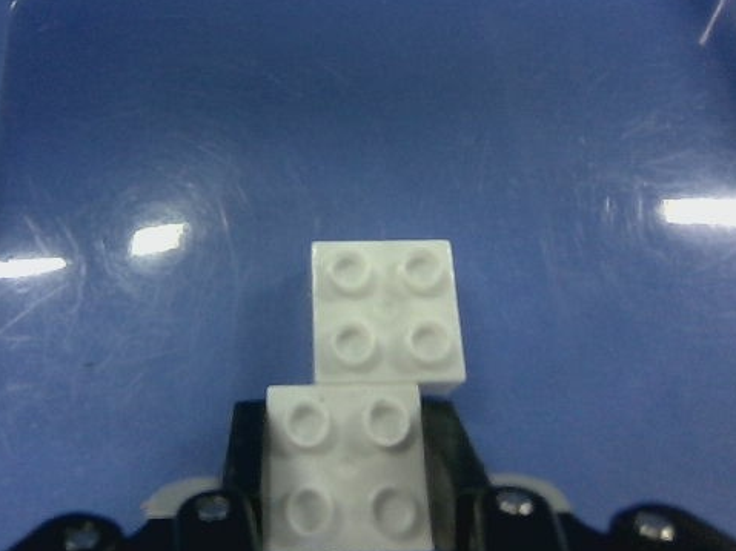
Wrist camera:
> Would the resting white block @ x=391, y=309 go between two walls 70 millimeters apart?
yes
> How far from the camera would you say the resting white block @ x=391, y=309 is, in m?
about 0.157 meters
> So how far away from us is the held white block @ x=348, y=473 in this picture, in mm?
about 142 millimeters
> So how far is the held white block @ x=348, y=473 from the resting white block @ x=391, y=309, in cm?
about 3.6 centimeters
